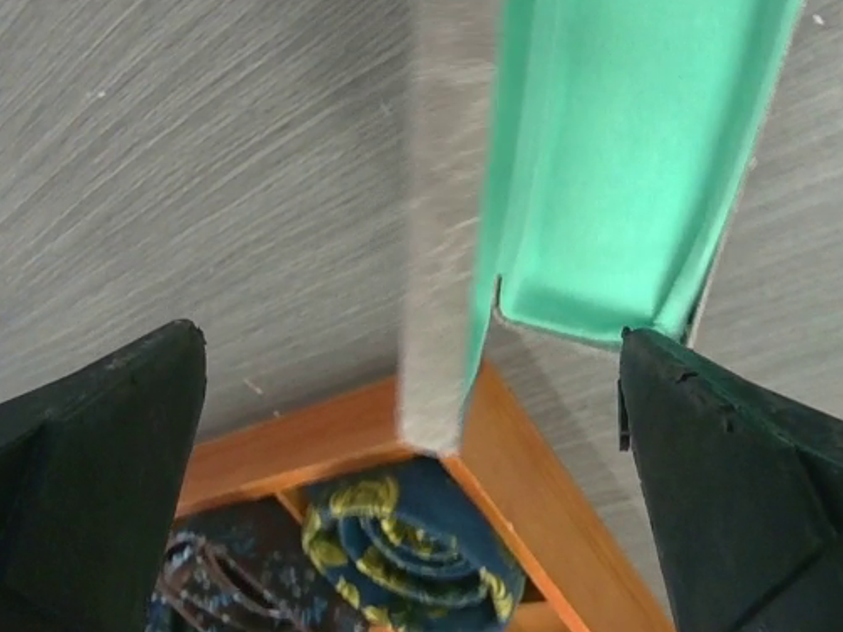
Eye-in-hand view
**What's the forward offset of the cloth at [405, 547] from the fingertips along the tool axis in cm? Answer in a sentence.**
The approach depth from the fingertips to the cloth at [405, 547] is about 1.4 centimetres.

**How far is the cloth at [405, 547] laterally from where the fingertips are in cm? Answer in a sentence.**
The left-right offset of the cloth at [405, 547] with respect to the end effector is 0.5 centimetres to the left.

